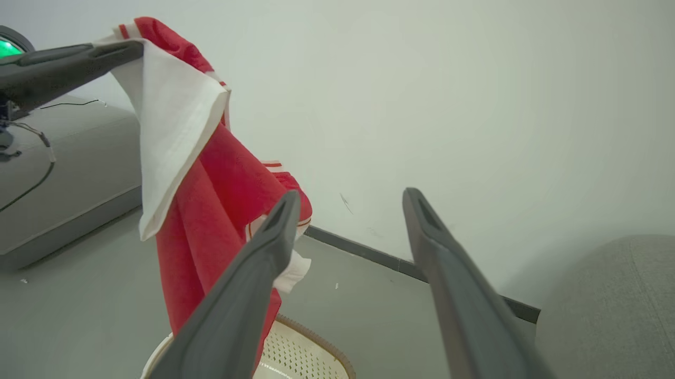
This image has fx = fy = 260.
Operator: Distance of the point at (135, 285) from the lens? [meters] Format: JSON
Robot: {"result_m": 0.666}
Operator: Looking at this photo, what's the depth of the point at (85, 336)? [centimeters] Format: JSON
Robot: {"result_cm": 55.6}
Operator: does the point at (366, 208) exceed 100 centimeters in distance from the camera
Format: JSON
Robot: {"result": false}
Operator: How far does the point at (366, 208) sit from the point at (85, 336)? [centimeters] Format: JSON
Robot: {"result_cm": 70.4}
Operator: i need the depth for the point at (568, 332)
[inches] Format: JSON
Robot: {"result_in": 12.6}
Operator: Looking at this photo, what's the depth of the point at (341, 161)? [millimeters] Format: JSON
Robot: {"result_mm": 571}
